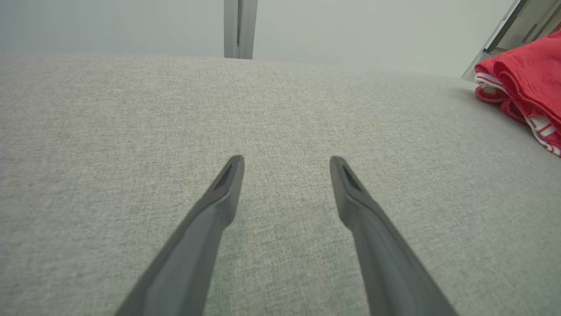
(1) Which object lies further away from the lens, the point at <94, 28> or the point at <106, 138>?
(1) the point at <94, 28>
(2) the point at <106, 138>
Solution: 1
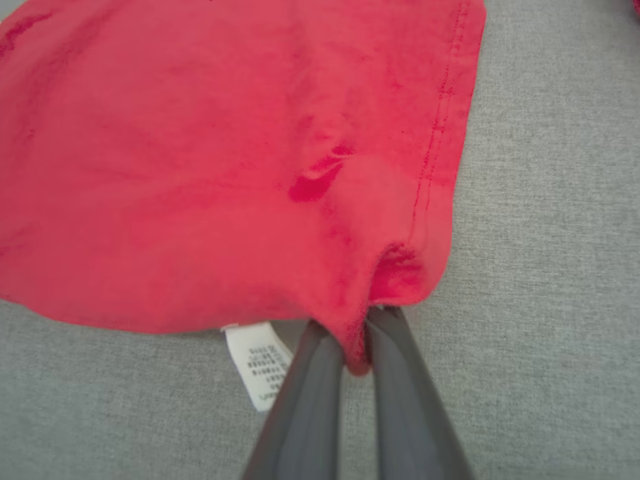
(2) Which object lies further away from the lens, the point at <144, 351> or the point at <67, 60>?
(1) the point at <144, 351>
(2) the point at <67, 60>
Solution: 2
